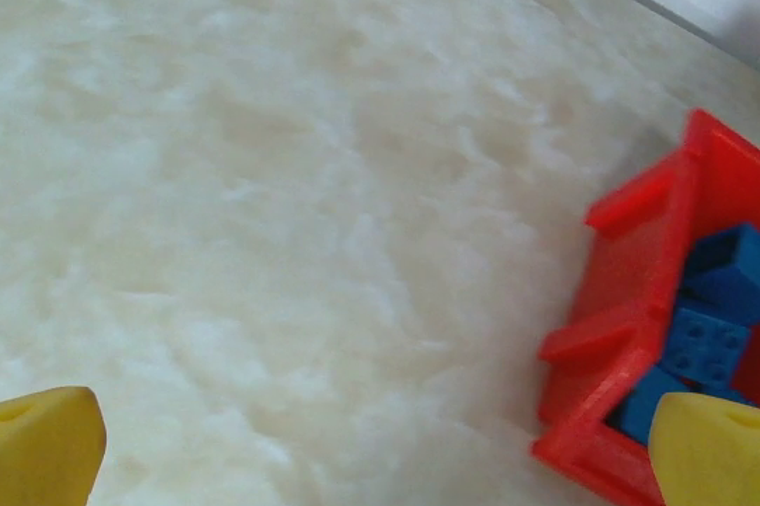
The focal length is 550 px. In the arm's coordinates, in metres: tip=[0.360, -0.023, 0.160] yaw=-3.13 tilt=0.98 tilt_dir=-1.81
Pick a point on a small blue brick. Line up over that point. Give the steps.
Small blue brick: at (631, 419)
Where the gripper would land: (244, 466)
Offset right in the picture ≈ 0.158 m
Offset up in the picture ≈ 0.021 m
Picture right, in the arm's axes = (cos(yaw), sin(yaw)) = (cos(-3.13), sin(-3.13)) = (-1.000, -0.012)
Picture up, in the arm's axes = (-sin(yaw), cos(yaw)) = (0.012, -1.000)
Move = offset right × picture right + offset up × picture up = 0.158 × (-1.000, -0.012) + 0.021 × (0.012, -1.000) = (-0.158, -0.023) m
Target = tip + move = (0.360, -0.023) + (-0.158, -0.023) = (0.202, -0.046) m
Distance to move = √((-0.158)² + (-0.023)²) = 0.160 m
Lined up to begin with (within 0.02 m)? 0.160 ≥ 0.02, so no
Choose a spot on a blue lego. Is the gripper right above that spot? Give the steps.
Blue lego: at (738, 272)
Where the gripper would land: (244, 466)
Offset right in the picture ≈ 0.214 m
Offset up in the picture ≈ 0.088 m
Picture right, in the arm's axes = (cos(yaw), sin(yaw)) = (cos(-3.13), sin(-3.13)) = (-1.000, -0.012)
Picture up, in the arm's axes = (-sin(yaw), cos(yaw)) = (0.012, -1.000)
Move = offset right × picture right + offset up × picture up = 0.214 × (-1.000, -0.012) + 0.088 × (0.012, -1.000) = (-0.213, -0.091) m
Target = tip + move = (0.360, -0.023) + (-0.213, -0.091) = (0.147, -0.114) m
Distance to move = √((-0.213)² + (-0.091)²) = 0.232 m
Lined up (within 0.02 m)? 0.232 ≥ 0.02, so no
